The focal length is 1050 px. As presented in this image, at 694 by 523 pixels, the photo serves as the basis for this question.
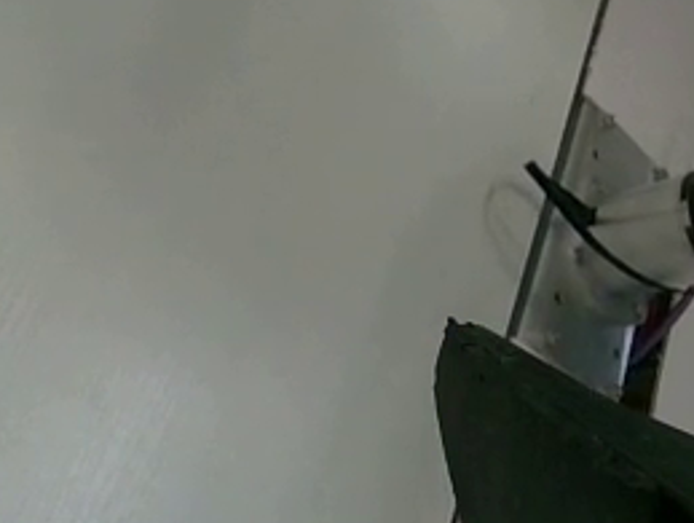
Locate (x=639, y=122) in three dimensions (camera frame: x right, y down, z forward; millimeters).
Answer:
(204, -100, 786)

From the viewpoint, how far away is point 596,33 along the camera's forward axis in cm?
78.6

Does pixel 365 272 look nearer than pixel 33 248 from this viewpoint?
No

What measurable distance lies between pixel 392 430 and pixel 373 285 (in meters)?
0.077

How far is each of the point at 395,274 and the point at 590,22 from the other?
30.6 centimetres

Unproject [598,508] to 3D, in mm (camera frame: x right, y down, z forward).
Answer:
(22, 22, 99)

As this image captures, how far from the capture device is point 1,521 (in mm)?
408

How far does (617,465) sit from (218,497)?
1.325 ft

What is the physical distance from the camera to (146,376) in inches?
18.48

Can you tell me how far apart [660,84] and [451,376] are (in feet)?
2.362

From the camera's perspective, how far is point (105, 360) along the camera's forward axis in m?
0.457

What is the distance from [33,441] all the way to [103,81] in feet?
0.568

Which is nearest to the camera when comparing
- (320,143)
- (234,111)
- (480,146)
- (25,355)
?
(25,355)

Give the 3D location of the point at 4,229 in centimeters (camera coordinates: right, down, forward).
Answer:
(-14.7, -1.4, 43.6)

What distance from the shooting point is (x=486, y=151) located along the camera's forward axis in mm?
672

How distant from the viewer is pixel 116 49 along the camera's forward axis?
0.498 m

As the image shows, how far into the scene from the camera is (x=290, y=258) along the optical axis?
21.39 inches

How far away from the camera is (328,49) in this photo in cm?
59.8

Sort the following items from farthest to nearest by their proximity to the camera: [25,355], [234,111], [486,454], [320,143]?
[320,143] → [234,111] → [25,355] → [486,454]

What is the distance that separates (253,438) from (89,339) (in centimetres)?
9.7

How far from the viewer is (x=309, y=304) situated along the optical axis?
0.545 m

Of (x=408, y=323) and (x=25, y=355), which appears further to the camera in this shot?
(x=408, y=323)

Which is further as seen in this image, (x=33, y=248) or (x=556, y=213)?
(x=556, y=213)
